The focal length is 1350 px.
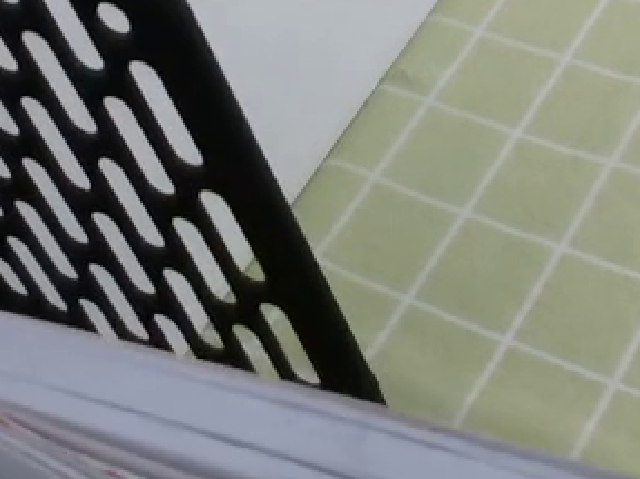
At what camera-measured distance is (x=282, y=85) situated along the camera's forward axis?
1.856 feet

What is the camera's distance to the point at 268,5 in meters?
0.537

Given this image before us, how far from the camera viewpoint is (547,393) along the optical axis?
1.636 ft

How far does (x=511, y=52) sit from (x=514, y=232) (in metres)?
0.110

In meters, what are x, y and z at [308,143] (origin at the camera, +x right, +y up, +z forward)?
(-0.005, 0.042, 0.600)

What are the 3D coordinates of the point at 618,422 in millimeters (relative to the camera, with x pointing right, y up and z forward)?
(105, -65, 489)

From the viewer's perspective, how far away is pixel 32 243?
464mm

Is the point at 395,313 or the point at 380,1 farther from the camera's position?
the point at 380,1

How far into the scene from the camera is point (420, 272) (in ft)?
1.777

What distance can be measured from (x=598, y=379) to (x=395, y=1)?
21.6 centimetres

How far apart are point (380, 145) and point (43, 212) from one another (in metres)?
0.190

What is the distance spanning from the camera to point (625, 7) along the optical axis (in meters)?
0.639

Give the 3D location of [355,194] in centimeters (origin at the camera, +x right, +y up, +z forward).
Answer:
(1.5, 1.9, 57.4)

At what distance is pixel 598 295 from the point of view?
1.731 feet

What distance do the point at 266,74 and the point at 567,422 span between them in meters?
0.183

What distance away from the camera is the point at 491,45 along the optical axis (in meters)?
0.628

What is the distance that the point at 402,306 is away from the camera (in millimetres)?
530

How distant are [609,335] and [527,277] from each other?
40 mm

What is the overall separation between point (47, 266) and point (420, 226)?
0.164 m
